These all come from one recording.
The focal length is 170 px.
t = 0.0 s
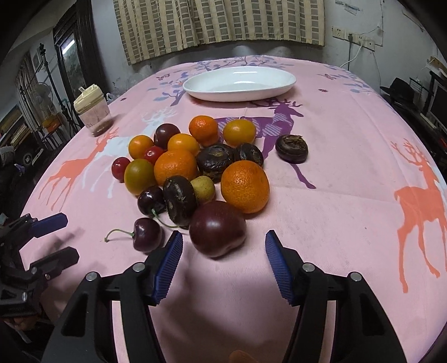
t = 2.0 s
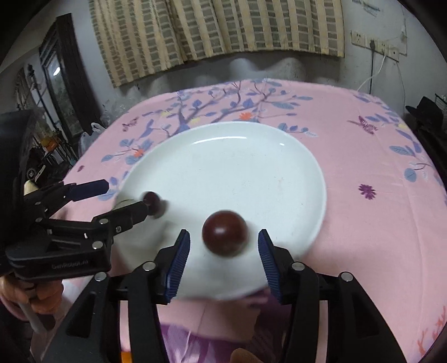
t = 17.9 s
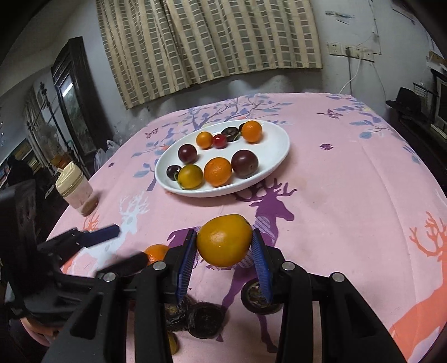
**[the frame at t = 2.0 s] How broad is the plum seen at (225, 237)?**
Roughly 41 mm.

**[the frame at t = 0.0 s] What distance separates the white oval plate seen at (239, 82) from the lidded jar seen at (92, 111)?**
Estimated: 366 mm.

